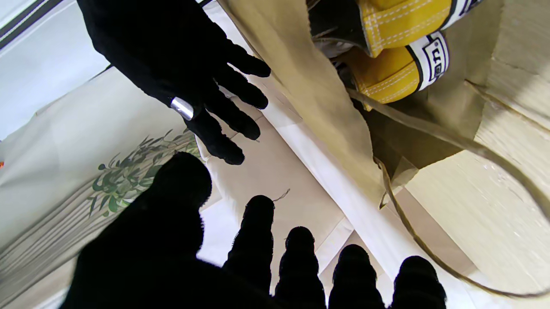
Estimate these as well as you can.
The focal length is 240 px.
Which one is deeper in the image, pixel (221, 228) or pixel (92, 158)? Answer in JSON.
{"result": "pixel (92, 158)"}
